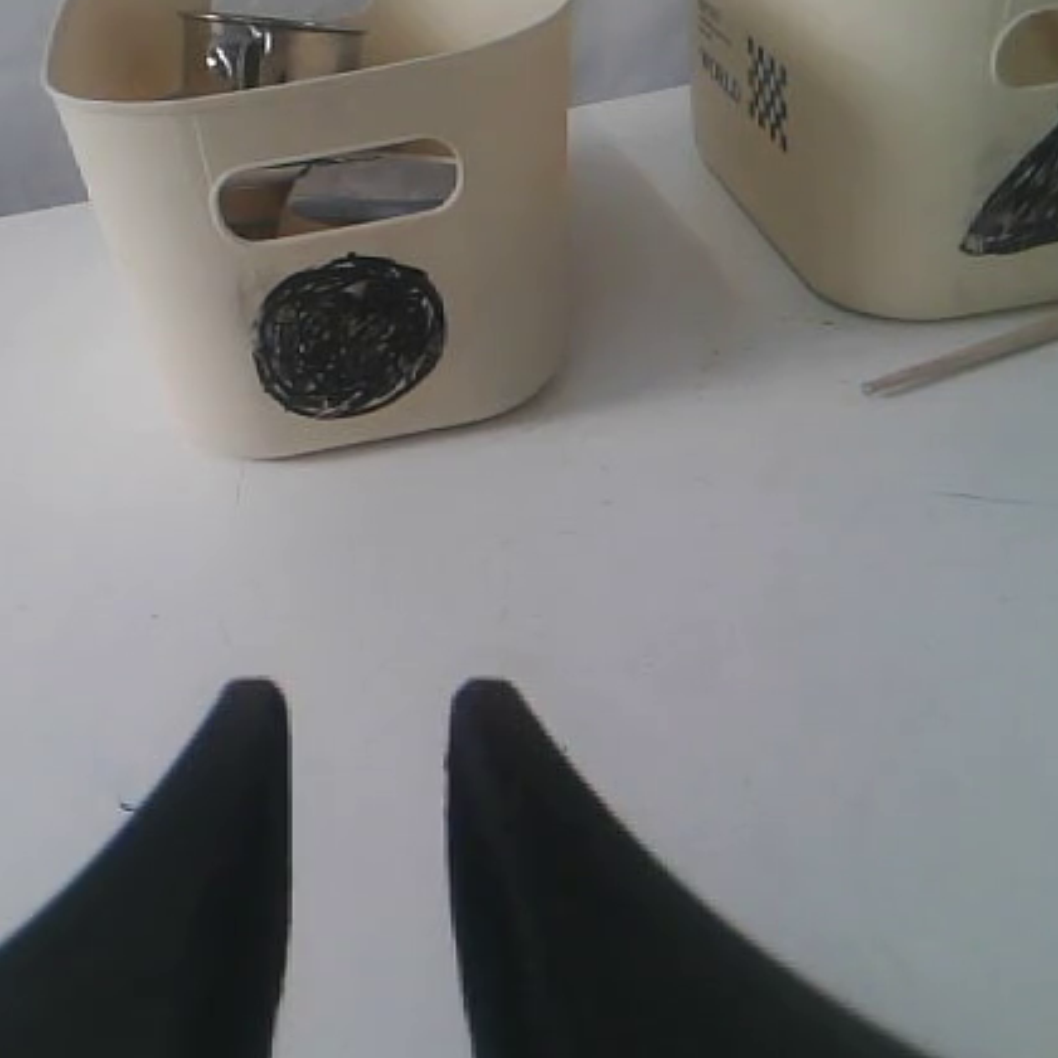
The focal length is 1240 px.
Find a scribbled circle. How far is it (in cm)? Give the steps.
Pixel: (351, 328)
Edges: (257, 369), (442, 305)
Span in the image = √((442 - 257)² + (369 - 305)²) = 196 px
Real span ≈ 6.9 cm
Distance from the camera = focal length · real span / span in the image = 1240 · 6.9 / 196 = 43.7 cm
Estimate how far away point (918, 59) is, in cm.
41.5
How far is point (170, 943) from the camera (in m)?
0.08
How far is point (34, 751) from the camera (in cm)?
36.5
